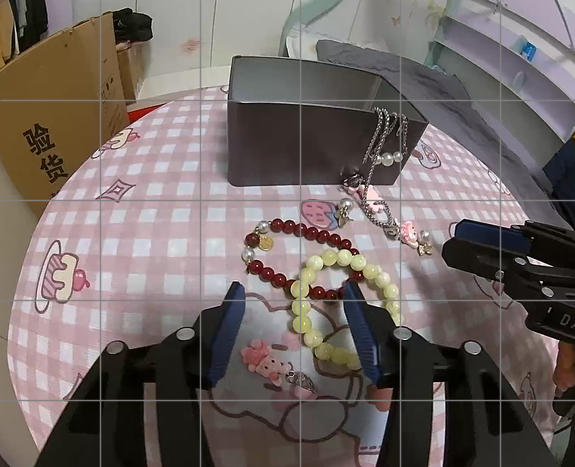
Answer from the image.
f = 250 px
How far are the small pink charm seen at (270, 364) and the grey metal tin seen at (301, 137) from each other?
Roughly 131 mm.
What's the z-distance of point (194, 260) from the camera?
Close to 137 mm.
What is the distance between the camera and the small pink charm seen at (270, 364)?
That's 110 mm.
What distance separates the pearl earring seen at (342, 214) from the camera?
Somewhere near 168 mm.
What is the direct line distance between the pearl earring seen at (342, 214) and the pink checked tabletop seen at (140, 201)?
Approximately 143 mm.
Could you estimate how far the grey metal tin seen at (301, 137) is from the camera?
The depth is 147 mm.
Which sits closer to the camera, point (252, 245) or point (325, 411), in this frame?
Point (325, 411) is closer.
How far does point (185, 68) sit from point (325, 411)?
Just about 1422 mm.
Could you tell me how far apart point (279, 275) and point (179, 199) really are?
88 mm or so.
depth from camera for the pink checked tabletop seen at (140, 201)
Approximately 153 mm.
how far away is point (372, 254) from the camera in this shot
158 mm, roughly.
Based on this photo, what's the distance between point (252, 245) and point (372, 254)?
Best guess: 78 mm.
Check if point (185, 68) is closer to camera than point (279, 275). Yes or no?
no
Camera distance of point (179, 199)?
The camera is 159 mm from point (179, 199).
